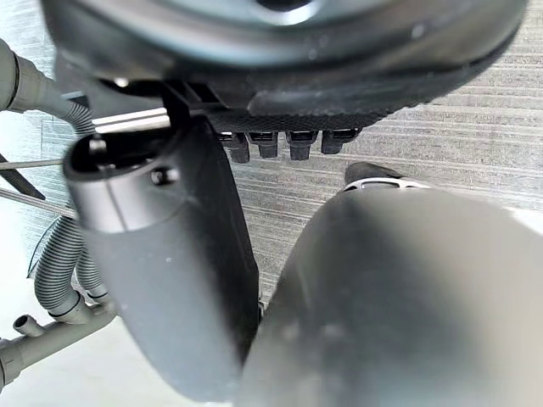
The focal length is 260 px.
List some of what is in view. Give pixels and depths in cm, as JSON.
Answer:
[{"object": "grey floor", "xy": [475, 143], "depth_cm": 50.0}]

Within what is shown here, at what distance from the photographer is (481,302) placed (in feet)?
0.292

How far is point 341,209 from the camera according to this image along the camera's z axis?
135 mm

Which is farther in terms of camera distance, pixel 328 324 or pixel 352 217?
pixel 352 217

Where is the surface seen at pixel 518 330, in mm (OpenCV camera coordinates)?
(80, 40, 83)

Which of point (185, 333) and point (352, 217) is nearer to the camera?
point (185, 333)

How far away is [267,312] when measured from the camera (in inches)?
3.50

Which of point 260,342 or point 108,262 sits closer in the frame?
point 108,262

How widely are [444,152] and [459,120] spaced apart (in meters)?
0.064

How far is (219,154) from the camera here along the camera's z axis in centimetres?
6.2

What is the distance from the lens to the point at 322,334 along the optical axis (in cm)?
7.4

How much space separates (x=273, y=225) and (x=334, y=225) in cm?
54.6

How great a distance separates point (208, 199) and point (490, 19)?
60 millimetres

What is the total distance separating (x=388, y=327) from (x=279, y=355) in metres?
0.032

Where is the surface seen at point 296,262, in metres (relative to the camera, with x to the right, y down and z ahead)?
(0.008, 0.022, 0.105)

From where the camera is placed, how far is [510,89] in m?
0.468

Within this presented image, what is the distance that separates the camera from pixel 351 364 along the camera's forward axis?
67 mm

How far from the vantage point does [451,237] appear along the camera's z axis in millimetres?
118
